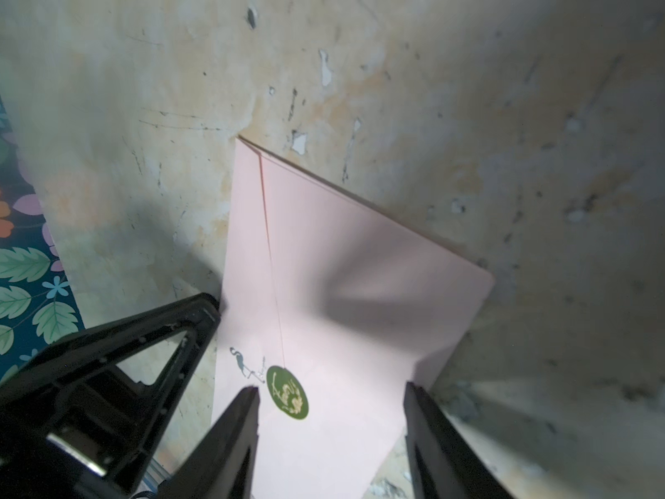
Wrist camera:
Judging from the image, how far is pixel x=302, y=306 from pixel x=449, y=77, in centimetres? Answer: 9.2 centimeters.
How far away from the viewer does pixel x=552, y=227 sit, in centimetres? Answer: 6.8 centimeters.
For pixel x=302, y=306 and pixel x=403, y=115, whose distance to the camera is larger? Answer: Pixel x=302, y=306.
